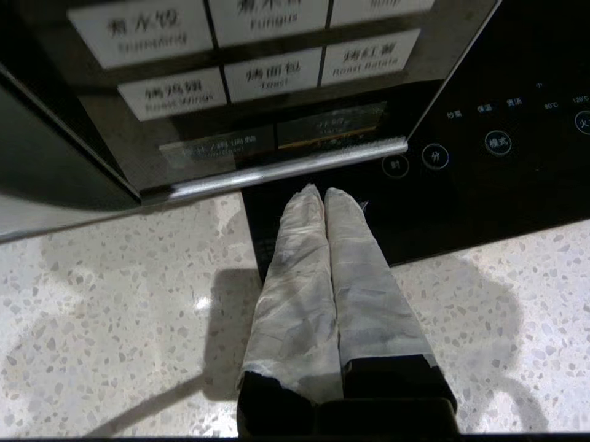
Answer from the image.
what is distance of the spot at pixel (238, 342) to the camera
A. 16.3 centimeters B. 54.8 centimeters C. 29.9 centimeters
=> A
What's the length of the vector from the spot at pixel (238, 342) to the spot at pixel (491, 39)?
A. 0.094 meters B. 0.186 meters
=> B
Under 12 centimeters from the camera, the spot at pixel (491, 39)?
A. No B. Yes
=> A
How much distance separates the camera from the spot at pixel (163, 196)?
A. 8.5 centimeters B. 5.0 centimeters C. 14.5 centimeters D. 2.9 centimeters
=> C
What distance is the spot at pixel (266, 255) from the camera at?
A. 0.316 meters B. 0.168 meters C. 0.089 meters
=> B
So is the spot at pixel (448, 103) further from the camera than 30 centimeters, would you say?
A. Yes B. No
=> B
